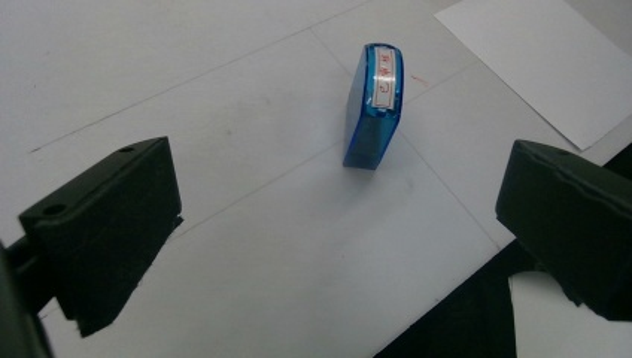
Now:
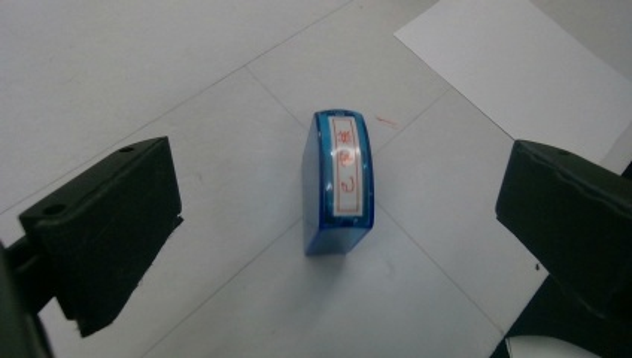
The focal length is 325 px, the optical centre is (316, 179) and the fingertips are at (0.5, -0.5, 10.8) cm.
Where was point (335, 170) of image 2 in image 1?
[376, 78]
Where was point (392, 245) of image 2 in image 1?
[414, 169]
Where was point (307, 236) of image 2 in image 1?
[346, 147]
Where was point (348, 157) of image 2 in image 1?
[386, 70]
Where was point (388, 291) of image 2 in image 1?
[405, 202]
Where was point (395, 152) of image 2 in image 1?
[424, 103]
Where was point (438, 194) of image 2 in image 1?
[457, 139]
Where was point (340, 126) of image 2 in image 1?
[383, 52]
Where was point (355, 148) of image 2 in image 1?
[392, 66]
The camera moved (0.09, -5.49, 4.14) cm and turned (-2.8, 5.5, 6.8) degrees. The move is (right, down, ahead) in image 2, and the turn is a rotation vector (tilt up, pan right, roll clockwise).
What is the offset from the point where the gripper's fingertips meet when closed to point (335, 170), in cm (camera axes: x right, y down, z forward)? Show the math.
Same point in image 1: (376, 78)
Lens distortion: small
Corrected for the turn = (376, 78) rotated by (2.8, -5.5, -6.8) degrees = (332, 57)
Parallax in y = 57 − 170 = -113 px
Pixels from centre = 57 − 179 = -122 px
Depth = (focal length × move down − pixels from centre × move ahead) / parallax = (325 × (-5.49) − (-122) × 4.14) / (-113) = (-1784.25 − (-505.08)) / (-113) = -1279.17 / (-113) = 11.3 cm
Right of the camera = (x − centre x) × depth / focal length = (335 − 316) × 11.3 / 325 = 0.7 cm
Down from the camera = (y − centre y) × depth / focal length = (170 − 179) × 11.3 / 325 = -0.3 cm
Offset = (right, down, depth) − fingertips = (0.7, -0.3, 11.3) − (0.5, -0.5, 10.8) = (0.2, 0.2, 0.5) cm
Between the fingers? yes
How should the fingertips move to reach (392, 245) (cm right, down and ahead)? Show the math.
Same point in image 1: (414, 169)
Lens distortion: small
Corrected for the turn = (414, 169) rotated by (2.8, -5.5, -6.8) degrees = (378, 144)
Parallax in y = 144 − 245 = -101 px
Pixels from centre = 144 − 179 = -35 px
Depth = (focal length × move down − pixels from centre × move ahead) / parallax = (325 × (-5.49) − (-35) × 4.14) / (-101) = (-1784.25 − (-144.9)) / (-101) = -1639.35 / (-101) = 16.2 cm
Right of the camera = (x − centre x) × depth / focal length = (392 − 316) × 16.2 / 325 = 3.8 cm
Down from the camera = (y − centre y) × depth / focal length = (245 − 179) × 16.2 / 325 = 3.3 cm
Offset = (right, down, depth) − fingertips = (3.8, 3.3, 16.2) − (0.5, -0.5, 10.8) = (3.3, 3.8, 5.4) cm
Between the fingers? no
